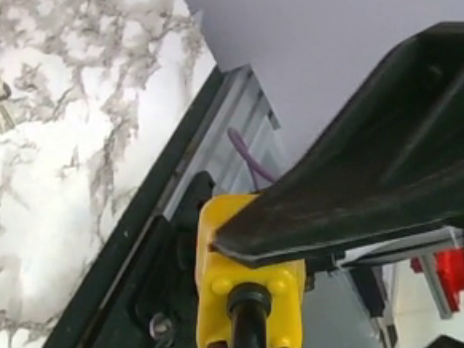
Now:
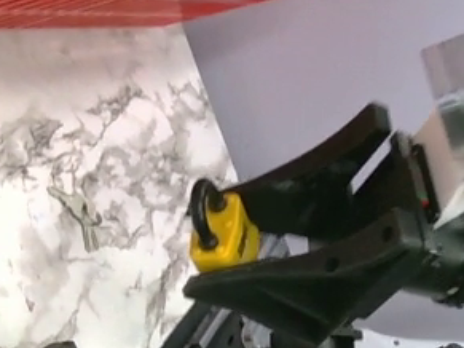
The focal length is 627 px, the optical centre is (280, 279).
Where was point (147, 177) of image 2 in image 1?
[67, 27]
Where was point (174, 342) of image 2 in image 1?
[134, 217]
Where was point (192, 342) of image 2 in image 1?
[155, 213]
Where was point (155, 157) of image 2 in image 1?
out of view
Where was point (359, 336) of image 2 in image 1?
hidden
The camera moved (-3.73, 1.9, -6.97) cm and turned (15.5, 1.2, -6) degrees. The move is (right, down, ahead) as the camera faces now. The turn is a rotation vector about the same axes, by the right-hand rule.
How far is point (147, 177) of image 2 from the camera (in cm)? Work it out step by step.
Match in image 1: (67, 27)
Lens distortion: small
Without the rotation = (67, 27) rotated by (-15.5, -1.2, 6) degrees = (85, 188)
Disparity in x = 85 - 147 = -62 px
Pixels from centre = 85 - 280 = -195 px
Depth = (focal length * move right - pixels from centre * move ahead) / disparity = (627 * (-3.73) - (-195) * (-6.97)) / (-62) = (-2338.71 - 1359.15) / (-62) = -3697.86 / (-62) = 59.6 cm
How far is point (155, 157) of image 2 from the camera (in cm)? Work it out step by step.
Match in image 1: out of view, so can't triangulate
Estimated depth ~ 61.2 cm
